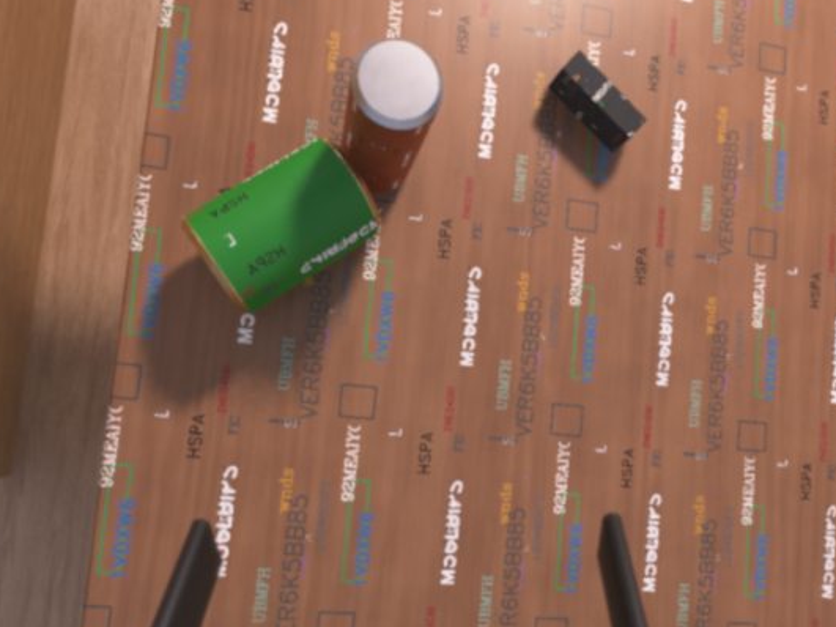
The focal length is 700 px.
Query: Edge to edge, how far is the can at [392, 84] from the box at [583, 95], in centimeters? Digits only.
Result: 12
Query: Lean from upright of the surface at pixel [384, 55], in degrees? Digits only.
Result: 90
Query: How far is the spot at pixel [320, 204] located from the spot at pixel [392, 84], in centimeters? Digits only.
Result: 9
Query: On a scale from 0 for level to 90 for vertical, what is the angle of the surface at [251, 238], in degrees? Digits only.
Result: 6
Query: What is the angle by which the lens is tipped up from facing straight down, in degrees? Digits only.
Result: 11
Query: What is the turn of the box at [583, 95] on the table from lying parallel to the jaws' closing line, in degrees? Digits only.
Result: 43
